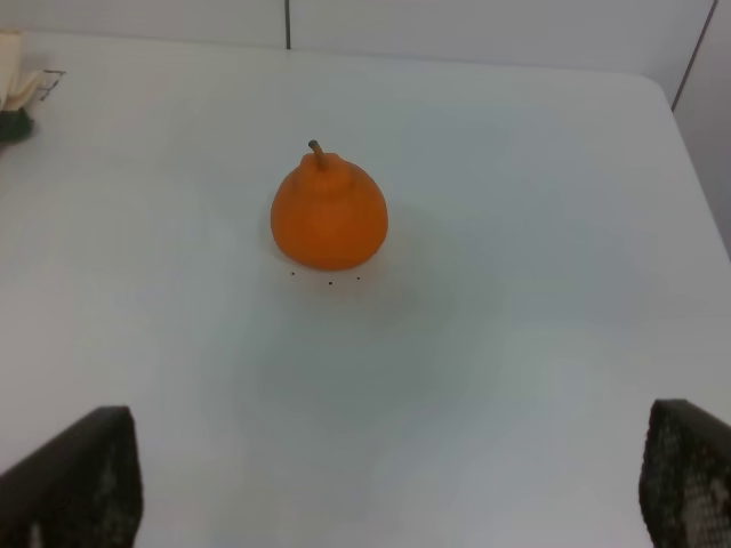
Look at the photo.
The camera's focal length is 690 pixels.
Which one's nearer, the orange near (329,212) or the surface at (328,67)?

The orange near (329,212)

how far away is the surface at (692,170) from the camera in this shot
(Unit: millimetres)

599 mm

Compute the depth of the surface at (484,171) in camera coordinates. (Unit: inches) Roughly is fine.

23 in

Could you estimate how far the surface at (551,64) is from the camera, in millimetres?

713 mm

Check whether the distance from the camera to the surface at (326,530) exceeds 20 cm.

Yes

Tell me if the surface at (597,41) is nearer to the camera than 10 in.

No

